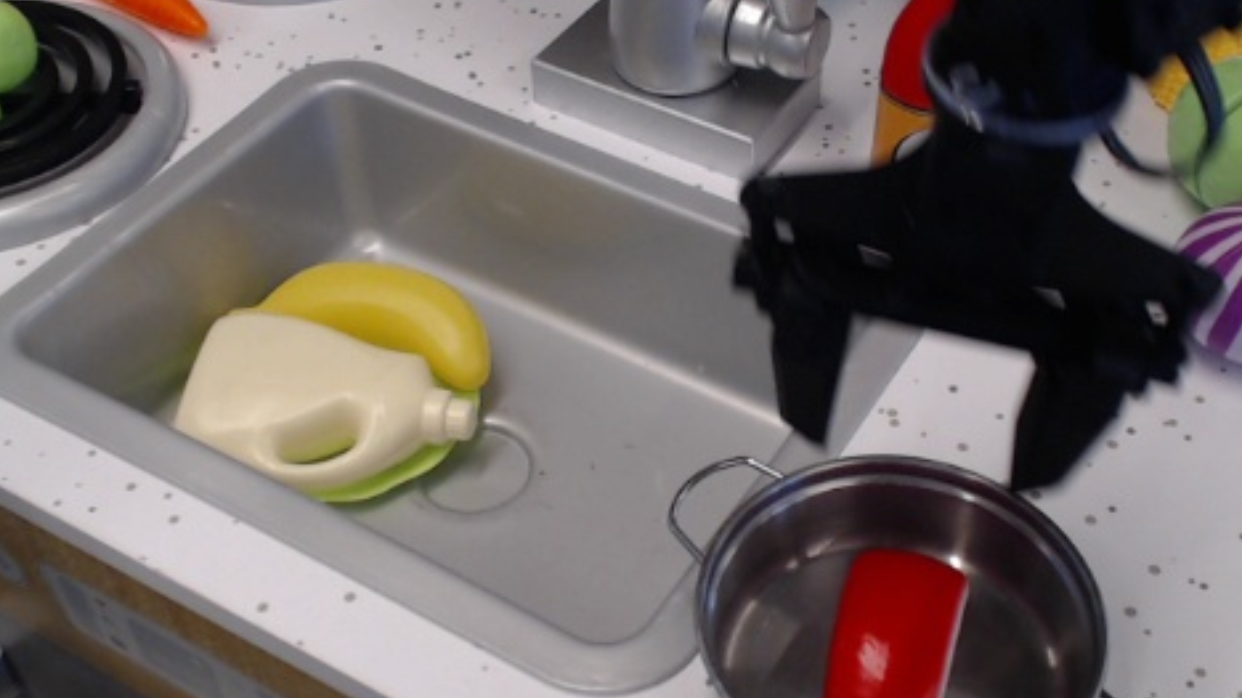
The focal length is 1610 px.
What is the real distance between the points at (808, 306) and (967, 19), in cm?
7.5
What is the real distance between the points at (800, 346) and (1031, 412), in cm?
6.3
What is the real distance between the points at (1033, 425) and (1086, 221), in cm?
5.2
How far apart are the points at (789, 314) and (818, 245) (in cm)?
1.6
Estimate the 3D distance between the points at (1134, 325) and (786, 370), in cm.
7.7
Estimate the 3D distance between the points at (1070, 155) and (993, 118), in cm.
2.2
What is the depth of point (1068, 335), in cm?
35.0
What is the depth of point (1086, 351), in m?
0.345
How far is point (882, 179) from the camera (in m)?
0.350
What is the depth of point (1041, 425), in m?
0.360
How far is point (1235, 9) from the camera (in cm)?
30.0
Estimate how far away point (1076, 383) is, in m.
0.348
